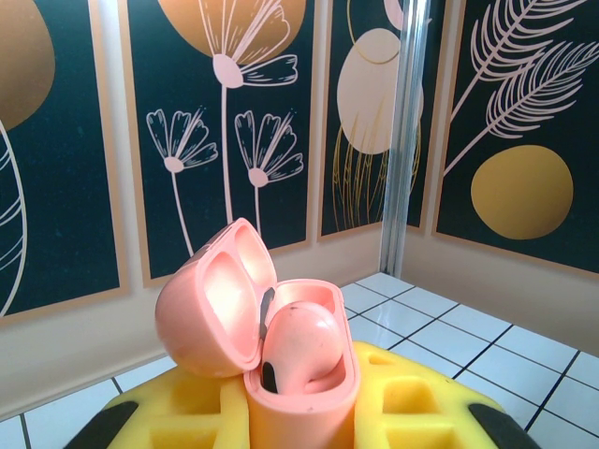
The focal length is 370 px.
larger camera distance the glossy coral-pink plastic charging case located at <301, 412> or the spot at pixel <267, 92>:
the spot at pixel <267, 92>
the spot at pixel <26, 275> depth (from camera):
43.7 cm
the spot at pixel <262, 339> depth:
7.6 cm
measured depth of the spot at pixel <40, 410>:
44.0 cm
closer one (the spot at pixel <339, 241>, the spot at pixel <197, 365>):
the spot at pixel <197, 365>
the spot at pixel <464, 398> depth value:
6.5 cm
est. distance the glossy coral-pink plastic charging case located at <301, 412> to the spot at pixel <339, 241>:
75.1 cm
